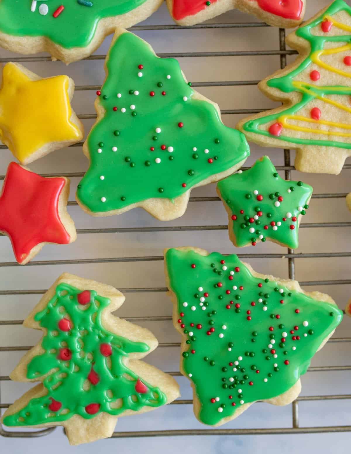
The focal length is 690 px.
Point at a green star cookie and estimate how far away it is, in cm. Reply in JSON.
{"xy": [263, 205], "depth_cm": 31.2}
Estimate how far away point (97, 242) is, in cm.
34.4
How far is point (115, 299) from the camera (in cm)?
31.7
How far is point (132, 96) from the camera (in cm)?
31.5
